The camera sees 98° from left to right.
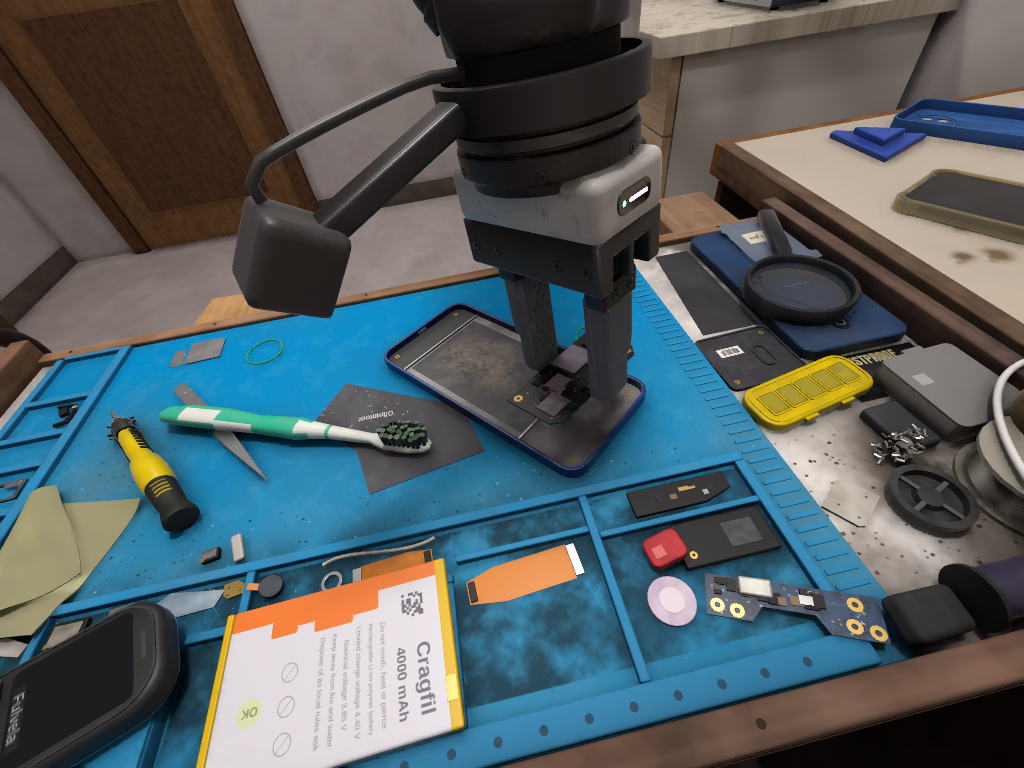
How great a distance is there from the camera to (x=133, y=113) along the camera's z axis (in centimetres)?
186.4

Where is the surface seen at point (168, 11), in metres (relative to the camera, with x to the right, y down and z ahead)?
(-1.294, -1.404, 1.677)

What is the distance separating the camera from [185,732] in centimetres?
16.5

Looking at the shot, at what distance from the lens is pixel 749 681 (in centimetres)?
15.5

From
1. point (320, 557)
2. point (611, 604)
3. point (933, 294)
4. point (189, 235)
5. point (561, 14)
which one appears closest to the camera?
point (561, 14)

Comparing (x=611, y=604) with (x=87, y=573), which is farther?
(x=87, y=573)

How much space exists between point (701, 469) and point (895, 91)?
3.524 ft

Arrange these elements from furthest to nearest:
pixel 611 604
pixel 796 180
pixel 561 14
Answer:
pixel 796 180
pixel 611 604
pixel 561 14

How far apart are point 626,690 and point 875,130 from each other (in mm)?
529

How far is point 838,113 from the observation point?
2.799 feet

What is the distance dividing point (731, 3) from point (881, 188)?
765 mm

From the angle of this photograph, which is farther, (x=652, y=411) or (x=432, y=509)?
(x=652, y=411)

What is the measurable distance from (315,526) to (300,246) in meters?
0.157

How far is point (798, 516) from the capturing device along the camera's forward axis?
198 millimetres

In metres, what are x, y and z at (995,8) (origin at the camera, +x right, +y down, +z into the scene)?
(0.764, -0.594, 0.704)

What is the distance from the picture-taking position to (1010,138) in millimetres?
389

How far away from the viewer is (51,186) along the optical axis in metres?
2.011

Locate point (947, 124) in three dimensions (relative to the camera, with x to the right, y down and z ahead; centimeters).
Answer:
(43.1, -25.7, 44.0)

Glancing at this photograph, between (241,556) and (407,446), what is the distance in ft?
0.297

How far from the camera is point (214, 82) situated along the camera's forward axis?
1844mm

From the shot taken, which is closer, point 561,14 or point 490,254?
point 561,14

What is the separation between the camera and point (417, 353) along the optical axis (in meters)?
0.300

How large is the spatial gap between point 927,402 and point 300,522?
318 mm
